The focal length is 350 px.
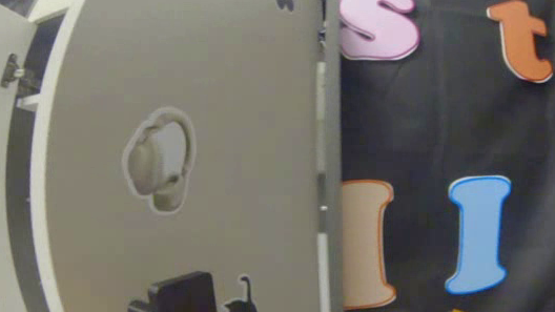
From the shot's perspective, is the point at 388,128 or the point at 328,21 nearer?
the point at 328,21

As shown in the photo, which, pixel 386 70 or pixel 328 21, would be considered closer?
pixel 328 21

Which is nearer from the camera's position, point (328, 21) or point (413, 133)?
point (328, 21)

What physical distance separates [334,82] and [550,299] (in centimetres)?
86.4

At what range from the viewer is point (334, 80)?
1.085ft

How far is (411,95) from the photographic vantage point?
69.4cm

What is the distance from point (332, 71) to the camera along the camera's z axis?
1.088ft

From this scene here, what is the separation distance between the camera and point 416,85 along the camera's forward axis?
0.695 m

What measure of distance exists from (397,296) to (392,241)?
15.3 centimetres

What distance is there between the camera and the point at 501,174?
2.126 feet

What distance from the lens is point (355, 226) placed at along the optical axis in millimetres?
682

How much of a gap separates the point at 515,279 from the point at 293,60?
78.1 cm

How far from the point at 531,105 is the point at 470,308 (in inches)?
23.77

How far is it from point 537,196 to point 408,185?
34.8cm

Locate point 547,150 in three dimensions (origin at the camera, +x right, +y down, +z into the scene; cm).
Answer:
(65.9, -2.8, 63.7)

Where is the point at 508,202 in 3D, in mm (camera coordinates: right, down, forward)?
(531, 119, 639)

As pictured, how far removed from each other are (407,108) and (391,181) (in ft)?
0.614

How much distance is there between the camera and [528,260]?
61.4cm

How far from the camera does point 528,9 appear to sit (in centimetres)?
68.9

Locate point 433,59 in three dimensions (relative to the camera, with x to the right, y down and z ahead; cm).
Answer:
(35.2, -26.7, 69.8)

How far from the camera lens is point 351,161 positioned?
69.7 cm
